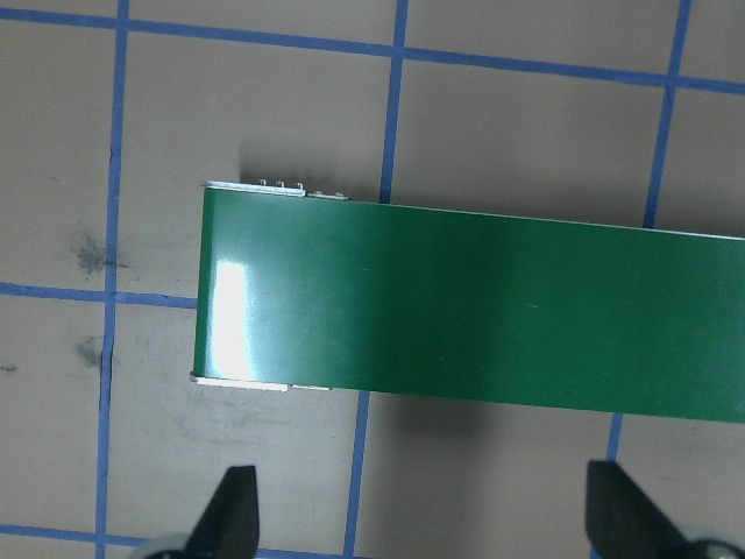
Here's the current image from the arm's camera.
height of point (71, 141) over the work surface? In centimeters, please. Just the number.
0.0
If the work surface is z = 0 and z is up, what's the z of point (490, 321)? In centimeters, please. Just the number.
7.1
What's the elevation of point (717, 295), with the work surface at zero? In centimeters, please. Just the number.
7.0
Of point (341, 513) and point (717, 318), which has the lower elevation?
point (341, 513)
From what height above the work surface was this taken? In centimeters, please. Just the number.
49.3
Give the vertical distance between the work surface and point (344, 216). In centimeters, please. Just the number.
6.9
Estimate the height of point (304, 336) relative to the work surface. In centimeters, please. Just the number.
7.1
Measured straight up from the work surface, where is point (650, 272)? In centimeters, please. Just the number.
7.0
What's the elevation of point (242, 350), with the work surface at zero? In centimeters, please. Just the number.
7.1
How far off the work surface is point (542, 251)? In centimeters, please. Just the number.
7.0
